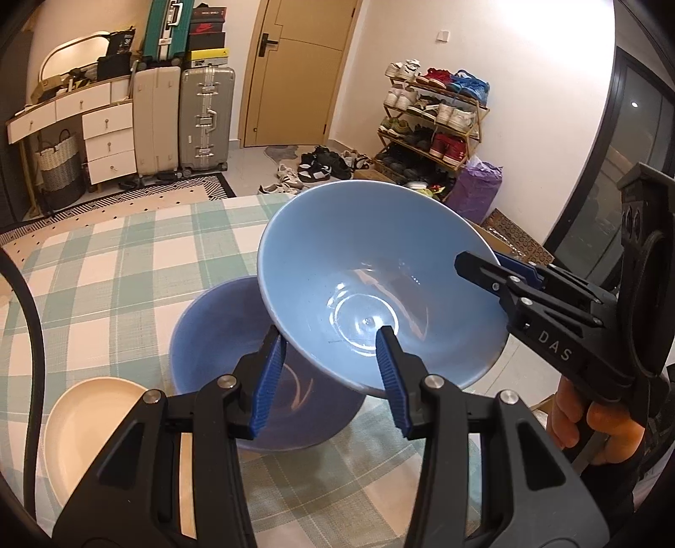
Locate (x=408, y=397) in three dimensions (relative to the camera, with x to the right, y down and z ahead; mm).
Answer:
(27, 47, 77)

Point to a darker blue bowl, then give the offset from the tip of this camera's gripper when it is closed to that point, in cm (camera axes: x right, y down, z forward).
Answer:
(220,337), offset (-14.1, 6.0, 16.7)

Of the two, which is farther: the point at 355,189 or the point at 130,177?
the point at 130,177

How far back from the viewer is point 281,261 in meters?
0.190

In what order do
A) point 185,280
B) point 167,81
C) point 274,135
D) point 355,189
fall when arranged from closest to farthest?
point 355,189, point 185,280, point 167,81, point 274,135

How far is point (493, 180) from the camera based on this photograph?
145.0 centimetres

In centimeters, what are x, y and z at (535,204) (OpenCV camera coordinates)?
(156.7, -45.2, 145.7)

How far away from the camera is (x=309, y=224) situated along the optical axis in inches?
8.69

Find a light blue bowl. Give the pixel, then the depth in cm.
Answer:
(371, 291), 24.4 cm

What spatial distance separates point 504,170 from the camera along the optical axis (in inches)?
62.34

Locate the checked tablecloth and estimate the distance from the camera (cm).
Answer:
(118, 270), 38.9 cm

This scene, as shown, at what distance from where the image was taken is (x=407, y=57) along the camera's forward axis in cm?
187.9

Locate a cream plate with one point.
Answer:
[93,426]

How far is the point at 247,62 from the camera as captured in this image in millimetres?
1950

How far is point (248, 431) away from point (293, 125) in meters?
3.308

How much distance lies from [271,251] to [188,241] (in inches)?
16.69

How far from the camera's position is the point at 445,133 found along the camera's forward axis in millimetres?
1672

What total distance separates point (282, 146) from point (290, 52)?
121.3 centimetres

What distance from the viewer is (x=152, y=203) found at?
1.511 meters

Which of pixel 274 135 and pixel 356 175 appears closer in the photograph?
pixel 356 175

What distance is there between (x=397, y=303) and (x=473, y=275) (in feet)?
0.273
